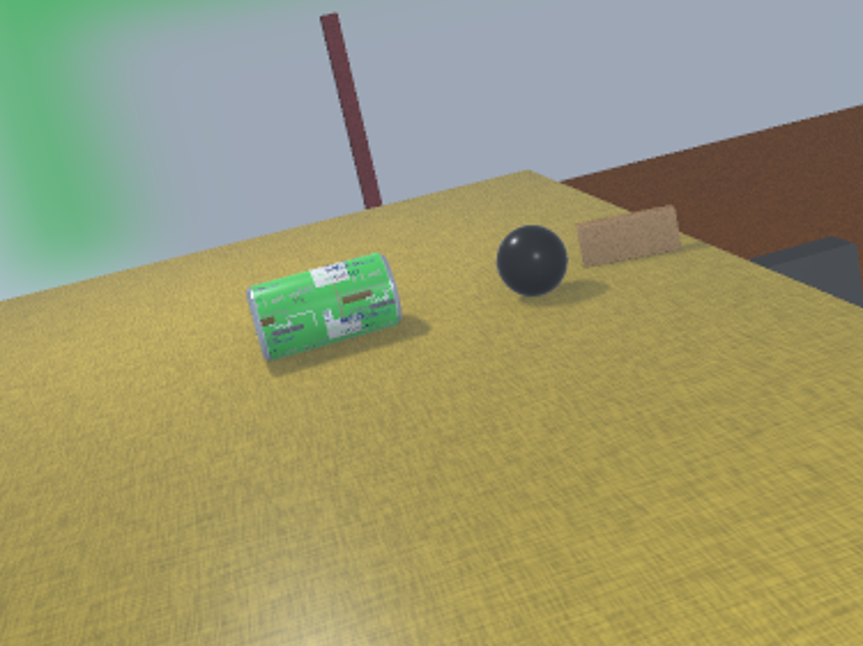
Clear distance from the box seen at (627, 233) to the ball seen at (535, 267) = 4.0 cm
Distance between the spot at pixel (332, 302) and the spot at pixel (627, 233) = 28.0 cm
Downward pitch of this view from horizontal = 17 deg
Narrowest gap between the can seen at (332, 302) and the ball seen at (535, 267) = 8.9 cm
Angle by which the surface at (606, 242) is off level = 90 deg
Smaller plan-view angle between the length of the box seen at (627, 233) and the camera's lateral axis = 5 deg
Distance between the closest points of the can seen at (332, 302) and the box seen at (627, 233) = 18.0 cm
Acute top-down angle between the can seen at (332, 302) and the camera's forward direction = 80 deg
